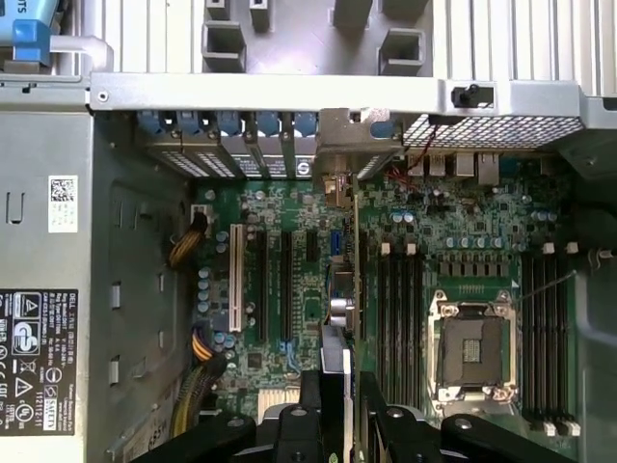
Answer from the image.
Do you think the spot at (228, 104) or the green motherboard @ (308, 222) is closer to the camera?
The spot at (228, 104)
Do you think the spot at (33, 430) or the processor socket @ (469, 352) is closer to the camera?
The spot at (33, 430)
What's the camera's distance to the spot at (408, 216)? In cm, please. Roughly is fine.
31 centimetres
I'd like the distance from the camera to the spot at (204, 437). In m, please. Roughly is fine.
0.09 metres
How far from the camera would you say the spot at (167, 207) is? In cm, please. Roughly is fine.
27 centimetres
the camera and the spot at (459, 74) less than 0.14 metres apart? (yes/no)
No
